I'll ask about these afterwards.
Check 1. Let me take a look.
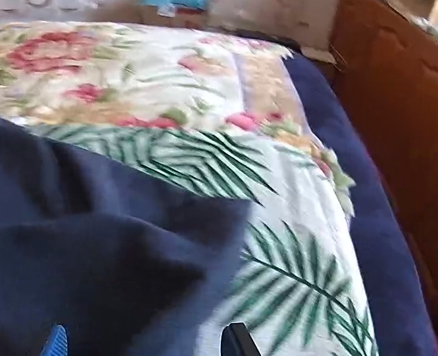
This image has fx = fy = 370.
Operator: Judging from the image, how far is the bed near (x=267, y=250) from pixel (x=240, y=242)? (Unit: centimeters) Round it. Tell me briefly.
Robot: roughly 2 cm
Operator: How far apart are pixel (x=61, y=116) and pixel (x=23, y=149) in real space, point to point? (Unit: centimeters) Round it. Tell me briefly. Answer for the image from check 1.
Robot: Approximately 53 cm.
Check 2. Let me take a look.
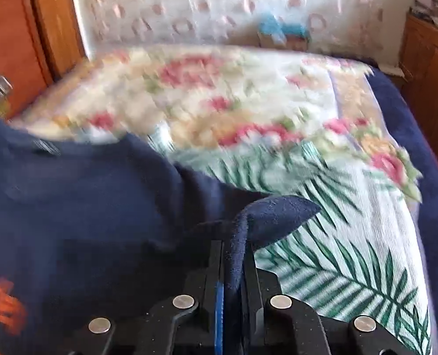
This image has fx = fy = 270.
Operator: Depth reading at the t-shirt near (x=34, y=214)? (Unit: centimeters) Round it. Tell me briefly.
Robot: It's 18 cm away.
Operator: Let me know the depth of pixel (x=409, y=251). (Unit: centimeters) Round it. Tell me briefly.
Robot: The depth is 14 cm.
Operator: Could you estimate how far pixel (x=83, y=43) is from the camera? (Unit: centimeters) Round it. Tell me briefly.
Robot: Pixel (x=83, y=43) sits about 184 cm away.
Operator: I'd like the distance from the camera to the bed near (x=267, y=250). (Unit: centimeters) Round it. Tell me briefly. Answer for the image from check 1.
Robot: Around 19 cm.
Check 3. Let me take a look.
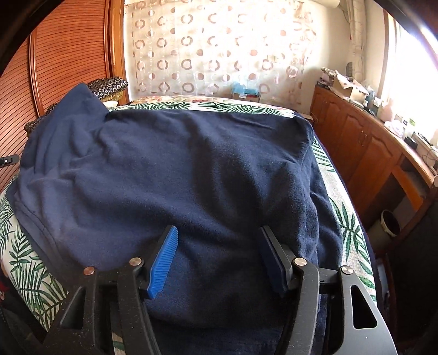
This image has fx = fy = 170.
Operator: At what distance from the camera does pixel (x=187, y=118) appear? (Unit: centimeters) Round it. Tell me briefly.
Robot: Around 25 cm.
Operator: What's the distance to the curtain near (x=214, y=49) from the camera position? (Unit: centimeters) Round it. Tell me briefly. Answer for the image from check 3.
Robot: Depth: 142 cm.
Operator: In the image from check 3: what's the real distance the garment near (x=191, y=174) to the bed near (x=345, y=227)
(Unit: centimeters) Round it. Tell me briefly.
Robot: Roughly 16 cm in a straight line.
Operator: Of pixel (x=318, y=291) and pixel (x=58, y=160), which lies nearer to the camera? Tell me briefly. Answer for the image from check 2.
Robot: The closer one is pixel (x=318, y=291).
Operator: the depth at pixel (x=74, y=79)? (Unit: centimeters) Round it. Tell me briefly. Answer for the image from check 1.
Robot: Estimated at 83 cm.
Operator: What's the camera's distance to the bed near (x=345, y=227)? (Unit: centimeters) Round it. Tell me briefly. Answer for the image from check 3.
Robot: I'd say 13 cm.
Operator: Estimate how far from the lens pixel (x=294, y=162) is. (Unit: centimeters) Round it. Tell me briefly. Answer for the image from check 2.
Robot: The camera is 20 cm from pixel (x=294, y=162).
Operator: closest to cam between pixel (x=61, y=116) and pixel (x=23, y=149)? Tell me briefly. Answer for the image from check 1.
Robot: The nearer one is pixel (x=23, y=149).
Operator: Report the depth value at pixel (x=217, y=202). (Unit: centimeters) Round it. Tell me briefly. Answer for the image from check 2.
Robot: That's 17 cm.
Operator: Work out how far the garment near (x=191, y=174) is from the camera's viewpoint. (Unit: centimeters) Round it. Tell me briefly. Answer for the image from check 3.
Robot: Close to 16 cm.
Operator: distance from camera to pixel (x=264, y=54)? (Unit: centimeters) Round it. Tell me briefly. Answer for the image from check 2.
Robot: The camera is 107 cm from pixel (x=264, y=54).
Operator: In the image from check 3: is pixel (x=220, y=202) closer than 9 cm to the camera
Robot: No.
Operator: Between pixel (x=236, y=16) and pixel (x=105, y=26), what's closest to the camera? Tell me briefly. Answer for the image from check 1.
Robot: Pixel (x=105, y=26) is nearer the lens.
